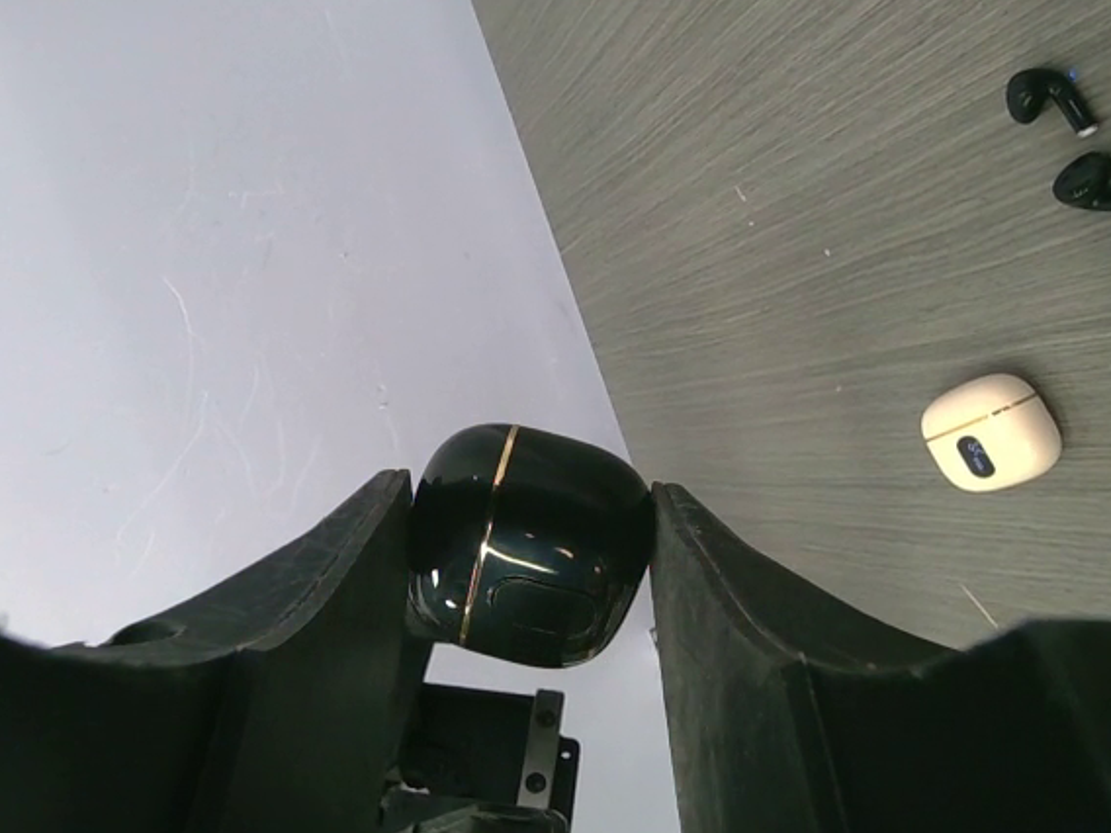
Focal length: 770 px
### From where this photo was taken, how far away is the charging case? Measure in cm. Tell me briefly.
30.0 cm, roughly.

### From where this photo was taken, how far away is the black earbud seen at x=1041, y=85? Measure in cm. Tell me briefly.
25.7 cm, roughly.

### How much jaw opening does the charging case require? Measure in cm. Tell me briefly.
Looks like 4.9 cm.

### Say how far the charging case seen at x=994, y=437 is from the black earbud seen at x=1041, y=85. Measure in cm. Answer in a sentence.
They're about 12.9 cm apart.

